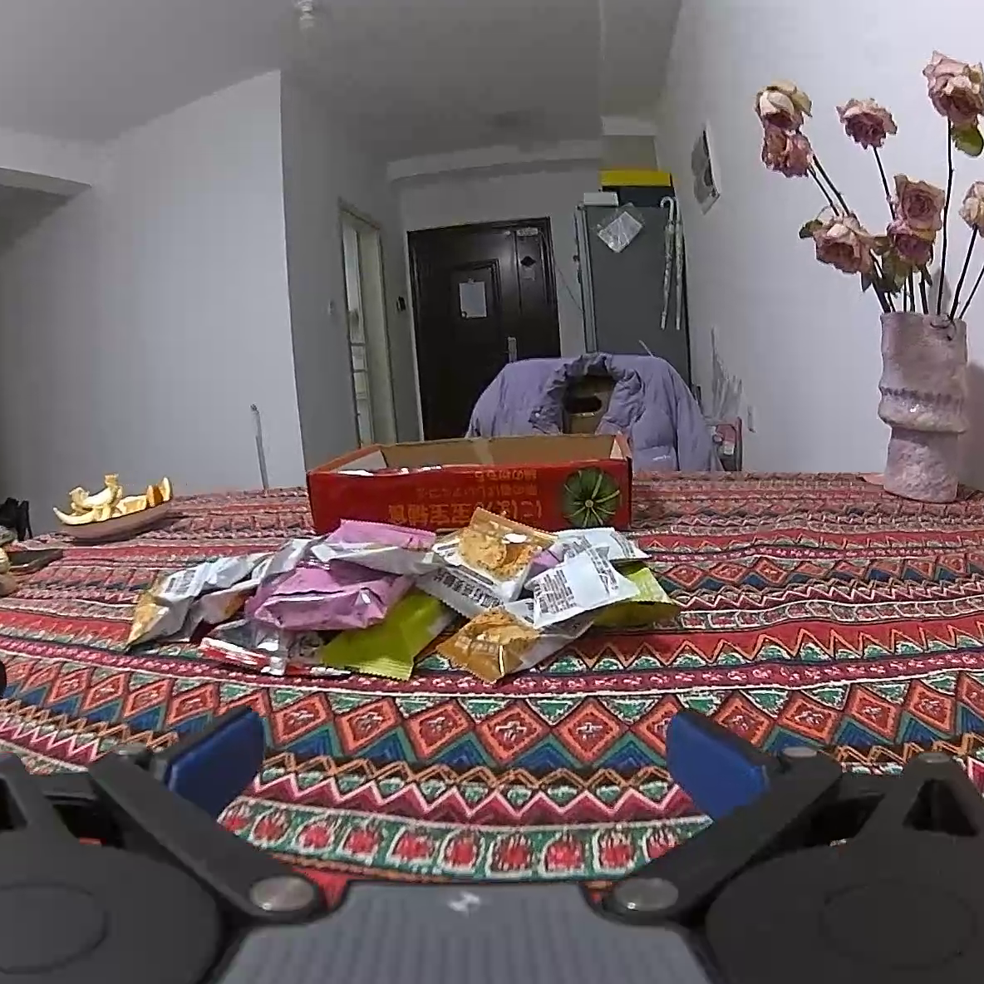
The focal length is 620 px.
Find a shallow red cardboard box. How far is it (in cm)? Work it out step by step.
Pixel: (550, 482)
Edges: (307, 485), (631, 481)
Size in pixels = √((631 - 307)² + (485 - 481)²) = 324 px
Real size ≈ 32.2 cm
Depth = focal length · real size / size in pixels = 620 · 32.2 / 324 = 61.6 cm
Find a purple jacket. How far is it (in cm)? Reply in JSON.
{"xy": [652, 407], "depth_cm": 135.9}
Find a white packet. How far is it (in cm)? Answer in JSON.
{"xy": [583, 583], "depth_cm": 34.8}
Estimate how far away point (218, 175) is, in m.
2.598
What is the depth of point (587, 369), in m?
1.396
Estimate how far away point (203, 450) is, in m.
3.117
